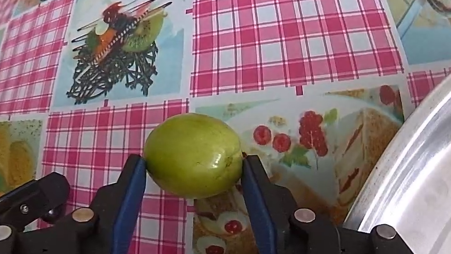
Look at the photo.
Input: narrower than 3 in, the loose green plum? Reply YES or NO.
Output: YES
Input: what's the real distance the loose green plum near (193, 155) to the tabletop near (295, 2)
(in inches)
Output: 4.5
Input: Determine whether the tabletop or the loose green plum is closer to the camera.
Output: loose green plum
